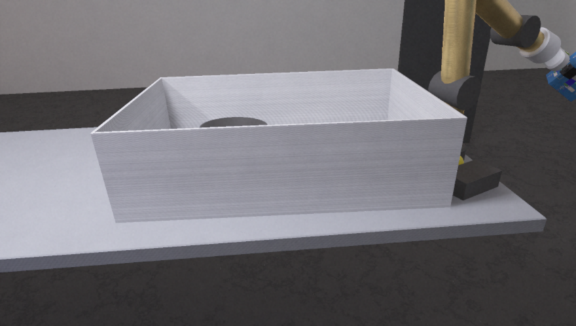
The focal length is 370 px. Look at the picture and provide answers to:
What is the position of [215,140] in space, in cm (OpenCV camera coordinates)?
(-11.6, -3.7, 58.9)

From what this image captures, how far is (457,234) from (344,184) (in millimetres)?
210

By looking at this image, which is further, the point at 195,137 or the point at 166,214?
the point at 166,214

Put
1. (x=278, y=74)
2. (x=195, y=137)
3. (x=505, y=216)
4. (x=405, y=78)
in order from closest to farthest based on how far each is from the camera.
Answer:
(x=195, y=137) → (x=505, y=216) → (x=405, y=78) → (x=278, y=74)

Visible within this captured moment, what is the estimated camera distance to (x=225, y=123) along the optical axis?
85.4 cm

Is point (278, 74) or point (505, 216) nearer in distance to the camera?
point (505, 216)

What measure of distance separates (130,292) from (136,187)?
91.1 centimetres

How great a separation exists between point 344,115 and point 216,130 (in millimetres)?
497

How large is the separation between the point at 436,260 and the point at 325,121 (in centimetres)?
83.4

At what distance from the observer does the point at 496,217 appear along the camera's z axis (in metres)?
0.629

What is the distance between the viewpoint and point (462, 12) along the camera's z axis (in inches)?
26.94

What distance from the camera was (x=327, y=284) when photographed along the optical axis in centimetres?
135.7

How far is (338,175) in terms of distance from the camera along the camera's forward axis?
0.625 metres

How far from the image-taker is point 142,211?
2.104 ft

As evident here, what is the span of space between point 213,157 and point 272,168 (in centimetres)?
9.9

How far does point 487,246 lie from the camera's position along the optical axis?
1524 mm

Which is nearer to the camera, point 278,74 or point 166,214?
point 166,214

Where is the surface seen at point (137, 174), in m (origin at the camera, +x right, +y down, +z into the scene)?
(-0.251, 0.020, 0.610)

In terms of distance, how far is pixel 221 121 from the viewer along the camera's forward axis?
33.62 inches

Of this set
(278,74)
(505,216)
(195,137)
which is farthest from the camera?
(278,74)

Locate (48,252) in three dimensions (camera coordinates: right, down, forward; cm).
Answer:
(-37.9, 14.3, 58.0)

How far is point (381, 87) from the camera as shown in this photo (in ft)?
3.170

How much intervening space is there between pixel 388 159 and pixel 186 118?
1.920 ft
